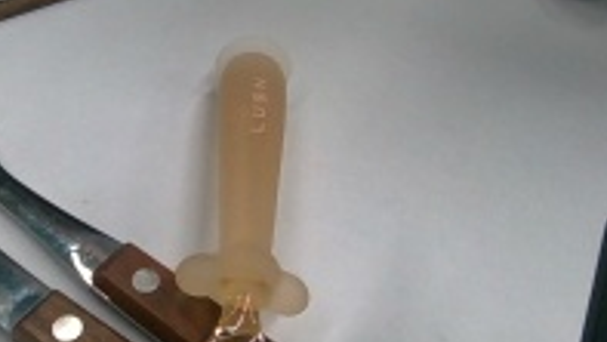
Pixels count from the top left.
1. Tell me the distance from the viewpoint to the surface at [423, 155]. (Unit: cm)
19.5 centimetres
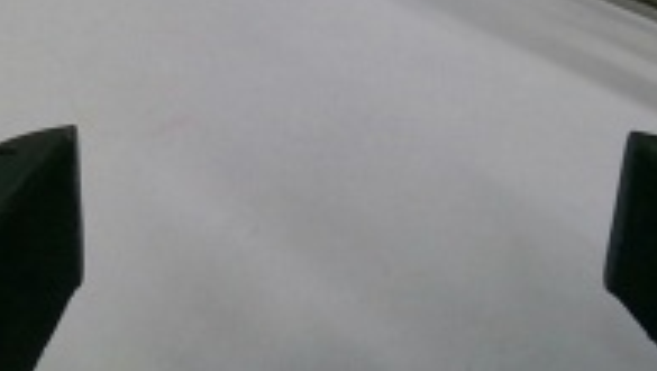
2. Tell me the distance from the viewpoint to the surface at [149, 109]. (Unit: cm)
18.1 centimetres
